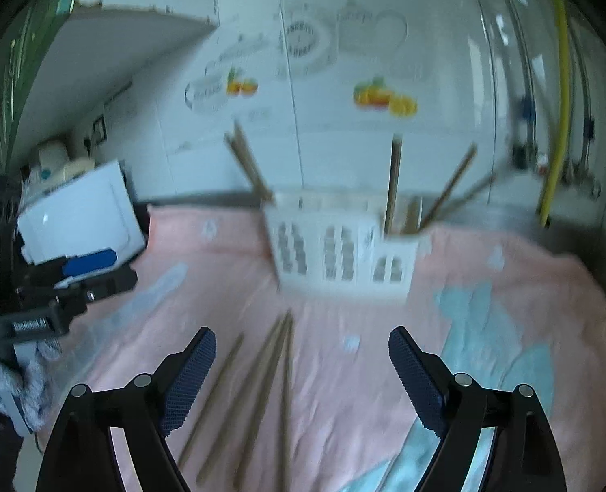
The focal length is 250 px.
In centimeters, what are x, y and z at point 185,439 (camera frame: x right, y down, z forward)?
(-12.1, 19.5, 17.6)

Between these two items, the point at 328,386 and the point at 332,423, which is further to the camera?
the point at 328,386

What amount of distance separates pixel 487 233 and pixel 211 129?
21.22 inches

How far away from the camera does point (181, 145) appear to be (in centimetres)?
47.6

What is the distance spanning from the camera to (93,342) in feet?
0.956

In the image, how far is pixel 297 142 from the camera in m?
0.404

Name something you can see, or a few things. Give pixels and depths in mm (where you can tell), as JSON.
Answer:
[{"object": "white utensil holder", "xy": [342, 251], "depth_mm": 296}, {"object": "white box", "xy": [82, 215]}]

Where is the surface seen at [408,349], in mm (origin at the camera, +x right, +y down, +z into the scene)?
(41, 39, 84)

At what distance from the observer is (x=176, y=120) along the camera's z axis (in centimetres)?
44.6

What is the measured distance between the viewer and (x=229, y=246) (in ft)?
1.643

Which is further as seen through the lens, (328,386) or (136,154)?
(136,154)

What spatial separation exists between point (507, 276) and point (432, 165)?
22.9cm

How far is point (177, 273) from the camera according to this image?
45.6 centimetres

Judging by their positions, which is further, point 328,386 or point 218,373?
point 218,373

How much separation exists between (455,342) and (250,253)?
0.386 metres

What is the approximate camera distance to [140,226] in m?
0.599

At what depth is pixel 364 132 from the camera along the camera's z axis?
360mm

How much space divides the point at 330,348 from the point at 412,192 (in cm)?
27.9
